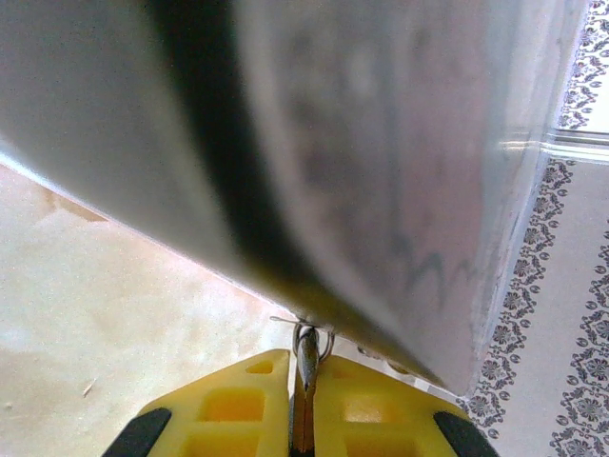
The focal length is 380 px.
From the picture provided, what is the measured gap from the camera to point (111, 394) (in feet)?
0.314

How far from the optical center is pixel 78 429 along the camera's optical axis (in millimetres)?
90

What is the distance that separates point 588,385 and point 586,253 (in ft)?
0.663

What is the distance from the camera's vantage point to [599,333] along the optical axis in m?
0.558

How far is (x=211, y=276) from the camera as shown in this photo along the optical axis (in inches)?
4.56

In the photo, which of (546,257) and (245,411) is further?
(546,257)

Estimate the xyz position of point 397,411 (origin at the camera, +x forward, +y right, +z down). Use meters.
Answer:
(0.065, 0.017, 0.031)

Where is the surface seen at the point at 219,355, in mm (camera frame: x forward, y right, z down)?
(128, -27, 43)

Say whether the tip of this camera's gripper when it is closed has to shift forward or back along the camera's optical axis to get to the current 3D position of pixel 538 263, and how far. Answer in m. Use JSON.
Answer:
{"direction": "forward", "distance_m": 0.531}

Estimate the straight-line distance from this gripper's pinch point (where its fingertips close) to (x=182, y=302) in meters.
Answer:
0.040

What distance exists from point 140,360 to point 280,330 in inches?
2.68

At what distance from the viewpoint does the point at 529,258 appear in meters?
0.632

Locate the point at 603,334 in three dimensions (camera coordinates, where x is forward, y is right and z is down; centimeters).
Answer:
(55.6, 45.9, 15.4)

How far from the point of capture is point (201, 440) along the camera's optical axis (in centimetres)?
5.8

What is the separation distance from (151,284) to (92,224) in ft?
0.078

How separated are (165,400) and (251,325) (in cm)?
7.4

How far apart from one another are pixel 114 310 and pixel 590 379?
685mm

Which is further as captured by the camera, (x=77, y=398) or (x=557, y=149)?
(x=557, y=149)

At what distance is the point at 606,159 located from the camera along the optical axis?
0.625 m

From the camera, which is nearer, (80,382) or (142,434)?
(142,434)

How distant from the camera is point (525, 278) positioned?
0.625m

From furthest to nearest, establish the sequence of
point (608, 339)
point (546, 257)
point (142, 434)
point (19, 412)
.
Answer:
point (546, 257) → point (608, 339) → point (19, 412) → point (142, 434)

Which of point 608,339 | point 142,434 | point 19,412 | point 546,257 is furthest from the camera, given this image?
point 546,257

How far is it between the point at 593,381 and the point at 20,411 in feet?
2.293

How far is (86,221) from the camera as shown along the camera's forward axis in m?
0.079

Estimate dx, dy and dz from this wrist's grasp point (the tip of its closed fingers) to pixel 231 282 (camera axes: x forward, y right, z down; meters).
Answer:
(0.030, -0.023, -0.018)

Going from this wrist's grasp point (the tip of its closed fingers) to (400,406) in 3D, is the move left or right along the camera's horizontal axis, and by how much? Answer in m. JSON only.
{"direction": "right", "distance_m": 0.017}
